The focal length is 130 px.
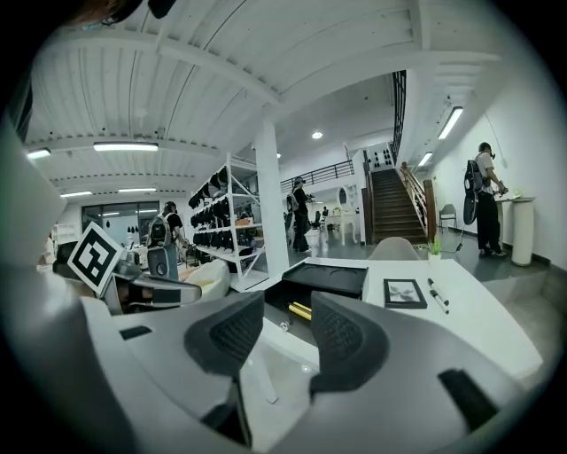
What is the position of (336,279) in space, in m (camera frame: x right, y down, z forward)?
(0.143, 0.151, 0.356)

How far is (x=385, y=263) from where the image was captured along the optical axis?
54.2 cm

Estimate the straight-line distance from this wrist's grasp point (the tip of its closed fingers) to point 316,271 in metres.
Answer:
0.36

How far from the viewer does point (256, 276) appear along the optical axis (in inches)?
84.41

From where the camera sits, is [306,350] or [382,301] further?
[382,301]

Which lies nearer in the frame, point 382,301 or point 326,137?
point 382,301

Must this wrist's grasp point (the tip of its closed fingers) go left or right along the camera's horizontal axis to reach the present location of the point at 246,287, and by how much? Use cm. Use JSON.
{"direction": "left", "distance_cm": 56.5}

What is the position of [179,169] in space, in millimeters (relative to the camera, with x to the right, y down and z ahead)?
(-3320, -1779, 3314)

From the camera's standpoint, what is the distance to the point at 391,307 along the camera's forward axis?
264mm

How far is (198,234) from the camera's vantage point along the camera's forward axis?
8.622 feet

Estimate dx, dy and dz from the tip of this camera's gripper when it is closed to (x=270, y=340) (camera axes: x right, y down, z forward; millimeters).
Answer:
(-27, 195, 132)

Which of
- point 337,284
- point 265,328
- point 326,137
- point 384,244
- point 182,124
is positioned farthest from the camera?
point 326,137

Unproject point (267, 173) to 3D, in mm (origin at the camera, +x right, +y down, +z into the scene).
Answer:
(-274, -766, 1818)

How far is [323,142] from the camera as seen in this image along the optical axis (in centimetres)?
648.3

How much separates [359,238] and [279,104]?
3447mm

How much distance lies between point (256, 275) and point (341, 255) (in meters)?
1.61

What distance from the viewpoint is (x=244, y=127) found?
2.18m

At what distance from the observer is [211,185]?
2.10 meters

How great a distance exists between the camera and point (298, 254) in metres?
2.87

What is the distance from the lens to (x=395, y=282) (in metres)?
0.36

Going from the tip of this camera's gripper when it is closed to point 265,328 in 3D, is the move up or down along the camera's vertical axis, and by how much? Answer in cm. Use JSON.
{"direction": "down", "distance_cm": 19.4}

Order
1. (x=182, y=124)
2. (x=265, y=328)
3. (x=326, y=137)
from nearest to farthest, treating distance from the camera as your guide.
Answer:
(x=265, y=328) → (x=182, y=124) → (x=326, y=137)

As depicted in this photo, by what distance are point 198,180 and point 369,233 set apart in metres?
5.71

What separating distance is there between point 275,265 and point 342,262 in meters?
1.33

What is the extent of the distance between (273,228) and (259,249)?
44.3 centimetres

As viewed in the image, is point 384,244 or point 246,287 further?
point 246,287

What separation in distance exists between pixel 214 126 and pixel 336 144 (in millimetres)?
6585
